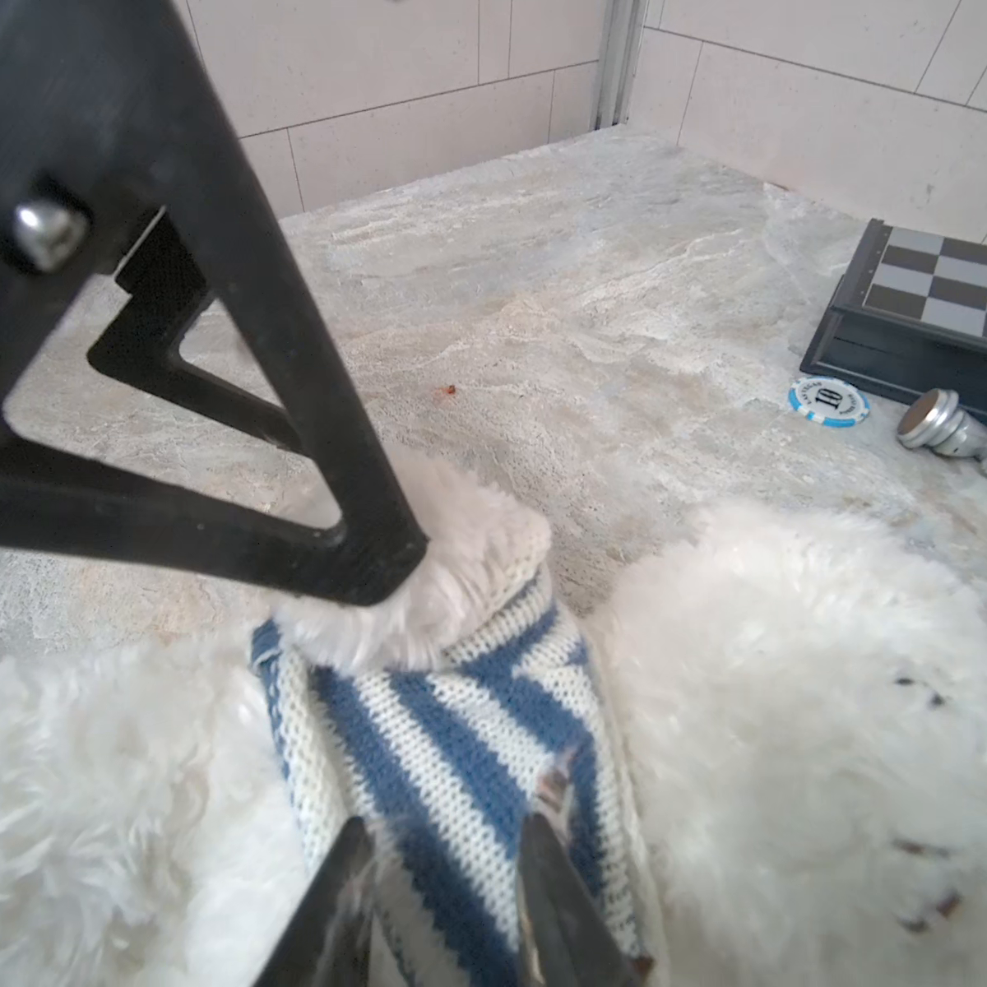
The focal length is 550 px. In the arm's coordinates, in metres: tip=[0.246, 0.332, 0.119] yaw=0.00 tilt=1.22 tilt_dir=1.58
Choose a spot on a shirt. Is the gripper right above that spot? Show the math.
Shirt: pixel (442, 734)
Going straight down, the gripper lands at: (427, 856)
Error right in the image ≈ 0.003 m
Error up in the image ≈ 0.019 m
Image right, in the arm's axes = (cos(yaw), sin(yaw)) = (cos(0.00), sin(0.00)) = (1.000, 0.000)
Image up, in the arm's axes = (-sin(yaw), cos(yaw)) = (0.000, 1.000)
Move = error right · image right + error up · image up = 0.003 · (1.000, 0.000) + 0.019 · (0.000, 1.000) = (0.003, 0.019) m
Target = tip + move = (0.246, 0.332) + (0.003, 0.019) = (0.249, 0.351) m
Distance to move = √(0.003² + 0.019²) = 0.019 m
Lined up (within 0.02 m)? 0.019 < 0.02, so yes
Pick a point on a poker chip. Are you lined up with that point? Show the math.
Poker chip: pixel (827, 401)
Going straight down, the gripper lands at: (427, 856)
Error right in the image ≈ 0.227 m
Error up in the image ≈ 0.236 m
Image right, in the arm's axes = (cos(yaw), sin(yaw)) = (cos(0.00), sin(0.00)) = (1.000, 0.000)
Image up, in the arm's axes = (-sin(yaw), cos(yaw)) = (0.000, 1.000)
Move = error right · image right + error up · image up = 0.227 · (1.000, 0.000) + 0.236 · (0.000, 1.000) = (0.227, 0.236) m
Target = tip + move = (0.246, 0.332) + (0.227, 0.236) = (0.473, 0.568) m
Distance to move = √(0.227² + 0.236²) = 0.327 m
Lined up (within 0.02 m)? 0.327 ≥ 0.02, so no
